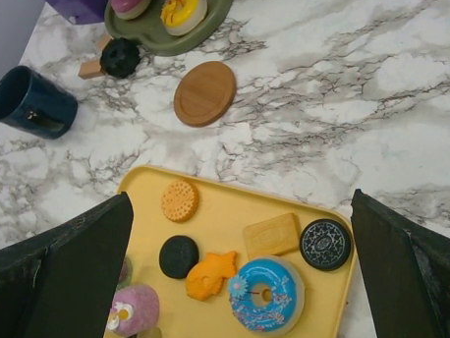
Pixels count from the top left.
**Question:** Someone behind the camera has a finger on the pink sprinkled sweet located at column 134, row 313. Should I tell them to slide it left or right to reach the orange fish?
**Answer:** Right

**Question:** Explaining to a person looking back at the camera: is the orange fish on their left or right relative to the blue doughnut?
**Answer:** Right

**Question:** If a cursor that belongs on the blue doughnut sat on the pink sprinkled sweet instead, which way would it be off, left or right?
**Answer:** Left

